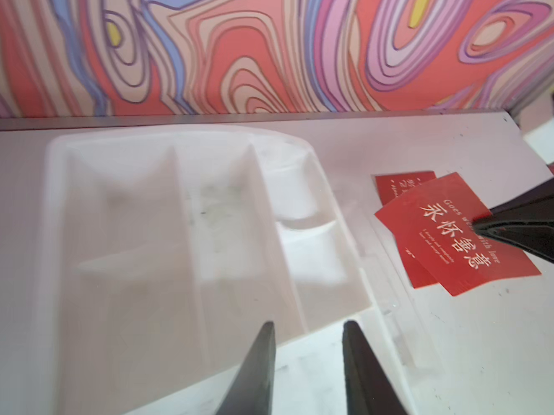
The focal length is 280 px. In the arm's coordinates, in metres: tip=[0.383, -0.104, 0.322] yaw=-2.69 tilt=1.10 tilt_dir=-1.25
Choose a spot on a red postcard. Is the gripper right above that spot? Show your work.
Red postcard: pixel (429, 217)
Going straight down, the gripper lands at: (244, 376)
Offset right in the picture ~ 0.156 m
Offset up in the picture ~ 0.121 m
Picture right, in the arm's axes = (cos(yaw), sin(yaw)) = (cos(-2.69), sin(-2.69)) = (-0.900, -0.436)
Picture up, in the arm's axes = (-sin(yaw), cos(yaw)) = (0.436, -0.900)
Move = offset right * picture right + offset up * picture up = 0.156 * (-0.900, -0.436) + 0.121 * (0.436, -0.900) = (-0.088, -0.177) m
Goal = tip + move = (0.383, -0.104) + (-0.088, -0.177) = (0.295, -0.281) m
Length of the move = sqrt((-0.088)**2 + (-0.177)**2) = 0.198 m
Lined up (within 0.02 m)? 0.198 >= 0.02, so no
